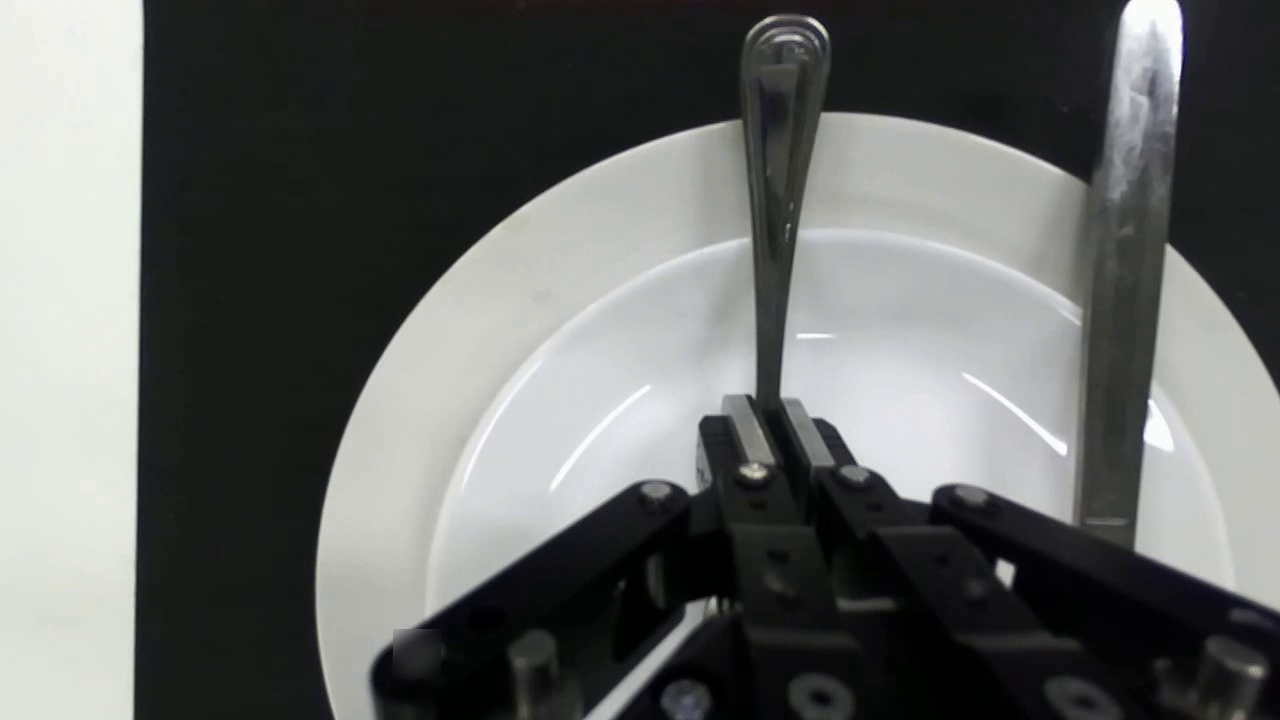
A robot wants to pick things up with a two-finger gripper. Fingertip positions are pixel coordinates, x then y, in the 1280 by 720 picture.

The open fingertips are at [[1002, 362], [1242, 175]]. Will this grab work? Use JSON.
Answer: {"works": false, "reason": "slips"}

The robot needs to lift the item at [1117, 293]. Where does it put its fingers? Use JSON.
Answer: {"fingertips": [[1023, 317], [1201, 318]]}

